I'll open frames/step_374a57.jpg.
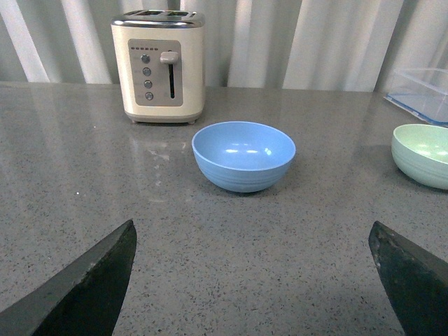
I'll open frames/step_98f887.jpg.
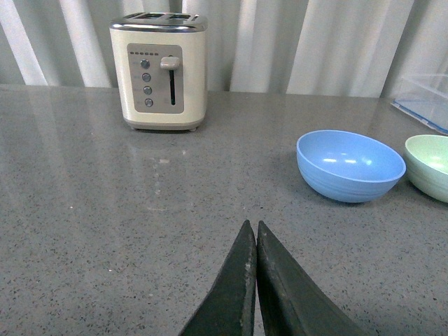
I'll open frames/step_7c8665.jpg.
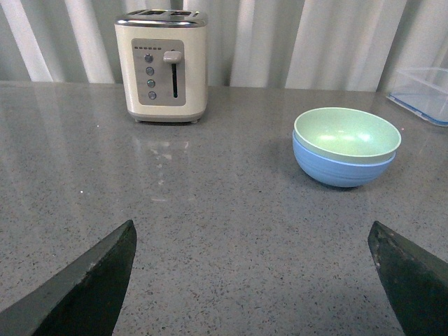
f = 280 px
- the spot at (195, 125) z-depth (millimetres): 535
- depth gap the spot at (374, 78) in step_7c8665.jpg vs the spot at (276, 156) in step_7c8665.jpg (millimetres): 314
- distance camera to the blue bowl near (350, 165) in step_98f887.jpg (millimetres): 401
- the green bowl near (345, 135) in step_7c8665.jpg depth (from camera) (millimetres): 423
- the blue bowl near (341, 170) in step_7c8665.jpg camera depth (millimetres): 329
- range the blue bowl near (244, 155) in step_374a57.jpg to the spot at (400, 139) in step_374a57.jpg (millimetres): 244
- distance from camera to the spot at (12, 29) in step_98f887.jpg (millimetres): 651
